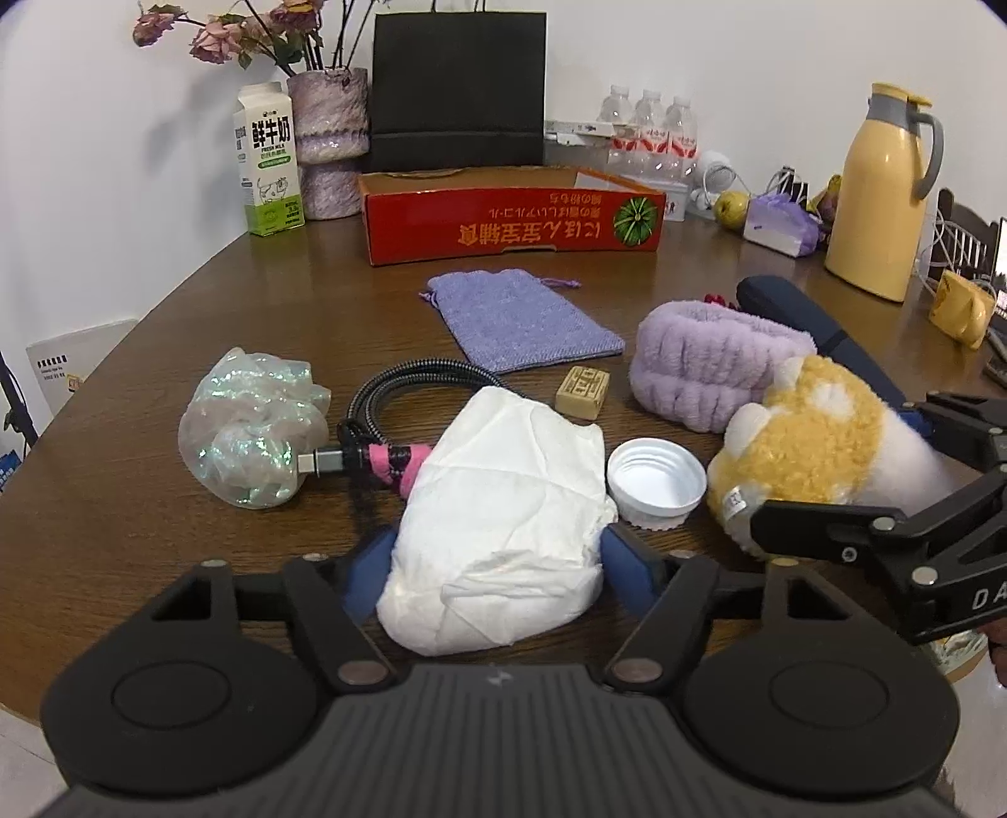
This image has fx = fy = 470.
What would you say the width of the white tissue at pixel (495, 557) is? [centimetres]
About 6.2 cm.

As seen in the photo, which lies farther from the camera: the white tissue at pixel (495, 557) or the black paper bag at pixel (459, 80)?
The black paper bag, I'd say.

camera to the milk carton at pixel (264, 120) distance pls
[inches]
Roughly 19.2 in.

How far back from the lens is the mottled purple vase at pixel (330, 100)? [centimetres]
The depth is 51.8 cm.

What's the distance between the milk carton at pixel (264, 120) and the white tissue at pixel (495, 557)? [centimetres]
It's about 65.9 cm.

